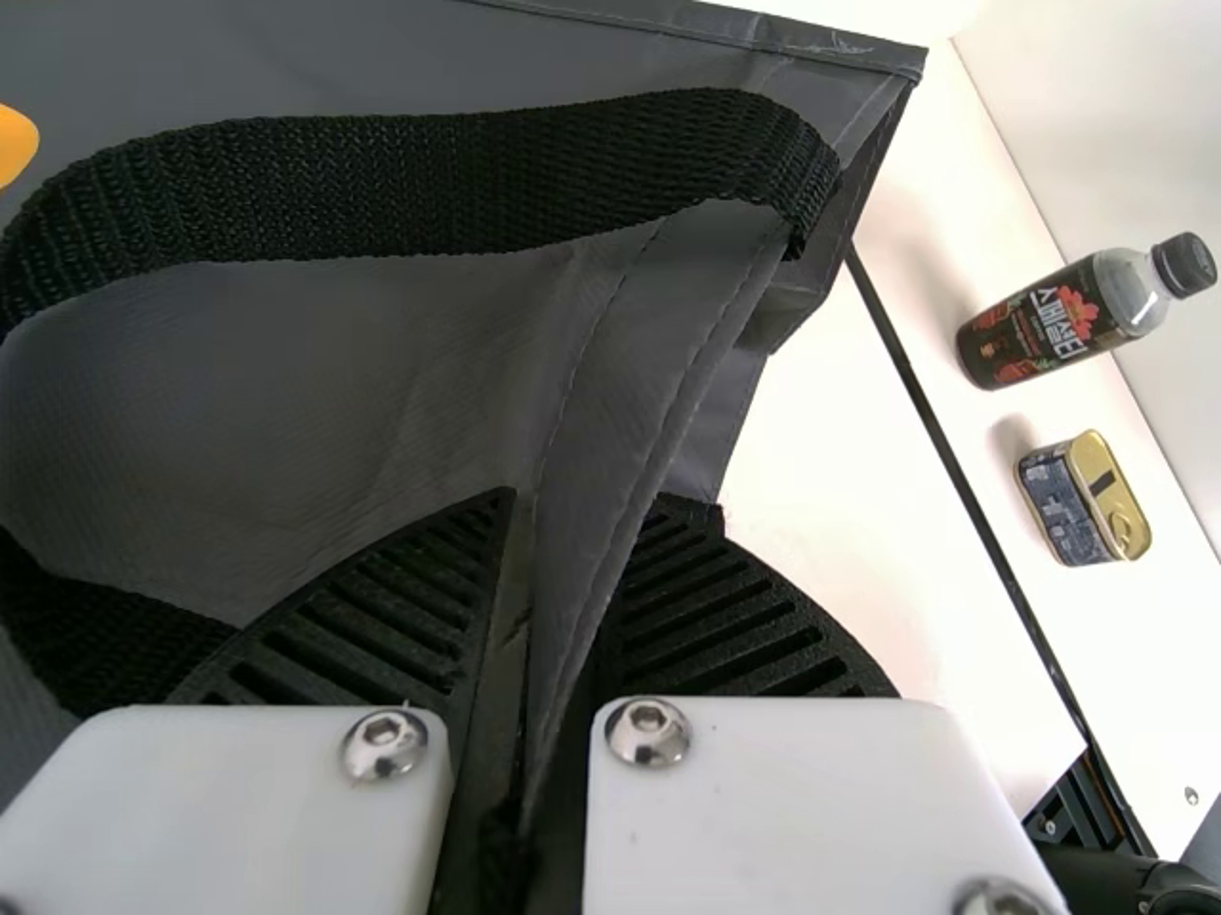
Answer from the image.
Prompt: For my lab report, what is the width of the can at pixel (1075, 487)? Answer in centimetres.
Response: approx. 7.0 centimetres

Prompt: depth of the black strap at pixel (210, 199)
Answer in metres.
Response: approx. 0.163 metres

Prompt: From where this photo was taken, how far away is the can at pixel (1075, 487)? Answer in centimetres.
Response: approx. 54.9 centimetres

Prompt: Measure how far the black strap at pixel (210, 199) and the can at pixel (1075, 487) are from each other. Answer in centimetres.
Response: approx. 58.6 centimetres

